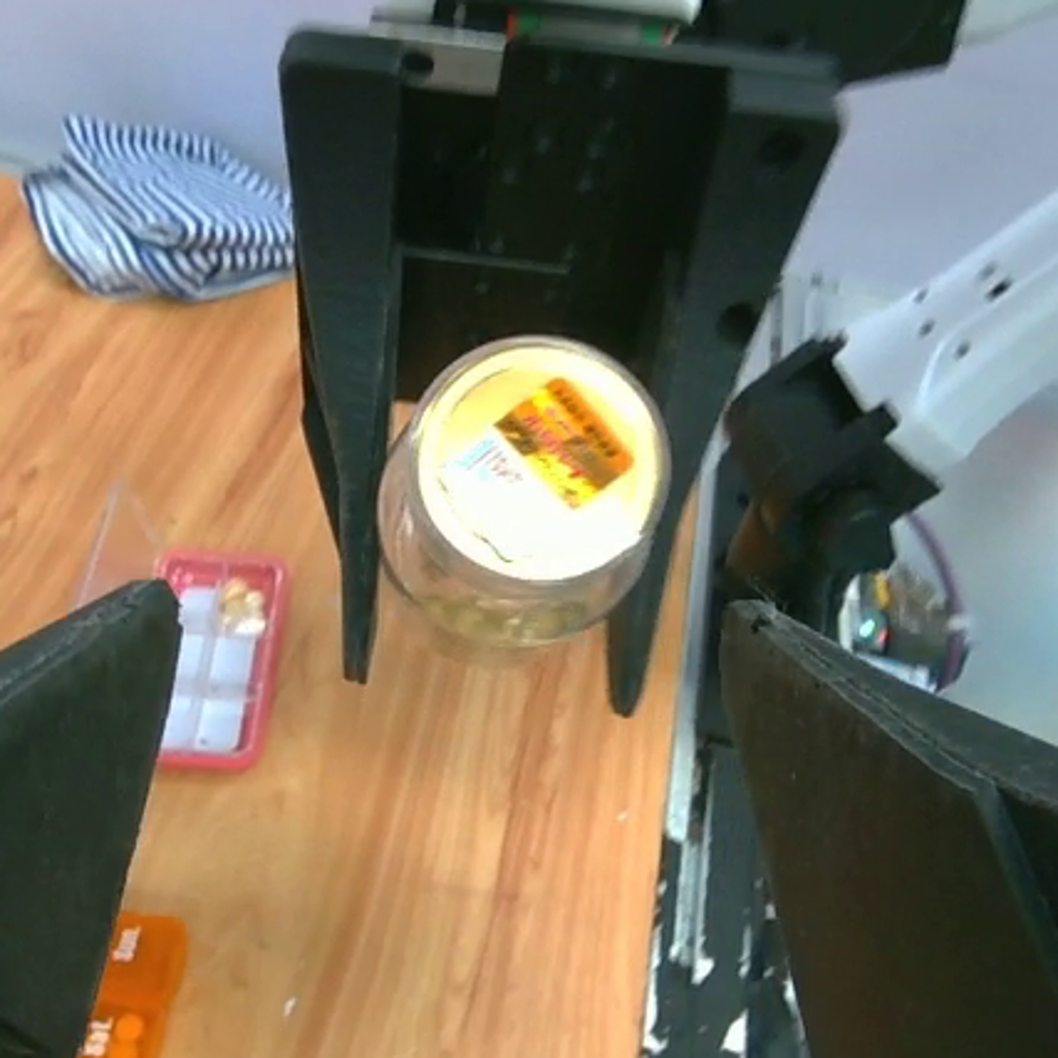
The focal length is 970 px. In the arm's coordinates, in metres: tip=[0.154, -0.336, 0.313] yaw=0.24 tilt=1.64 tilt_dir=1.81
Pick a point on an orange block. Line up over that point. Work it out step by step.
Orange block: at (144, 962)
Where the gripper would land: (434, 609)
Gap right in the image ~ -0.092 m
Gap up in the image ~ 0.030 m (measured in the arm's xy plane; from this camera angle, the point appears below the landing spot)
Image right, in the arm's axes = (cos(yaw), sin(yaw)) = (cos(0.24), sin(0.24)) = (0.971, 0.238)
Image up, in the arm's axes = (-sin(yaw), cos(yaw)) = (-0.238, 0.971)
Move = gap right * image right + gap up * image up = -0.092 * (0.971, 0.238) + 0.030 * (-0.238, 0.971) = (-0.096, 0.007) m
New position = tip + move = (0.154, -0.336) + (-0.096, 0.007) = (0.058, -0.329) m
Distance to move = sqrt((-0.096)**2 + 0.007**2) = 0.096 m
Lined up before moving (within 0.02 m)? 0.096 >= 0.02, so no
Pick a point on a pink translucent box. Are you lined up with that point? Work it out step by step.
Pink translucent box: at (234, 593)
Where the gripper would land: (434, 609)
Gap right in the image ~ -0.087 m
Gap up in the image ~ 0.207 m
Image right, in the arm's axes = (cos(yaw), sin(yaw)) = (cos(0.24), sin(0.24)) = (0.971, 0.238)
Image up, in the arm's axes = (-sin(yaw), cos(yaw)) = (-0.238, 0.971)
Move = gap right * image right + gap up * image up = -0.087 * (0.971, 0.238) + 0.207 * (-0.238, 0.971) = (-0.134, 0.180) m
New position = tip + move = (0.154, -0.336) + (-0.134, 0.180) = (0.020, -0.156) m
Distance to move = sqrt((-0.134)**2 + 0.180**2) = 0.224 m
Lined up (within 0.02 m)? 0.224 >= 0.02, so no
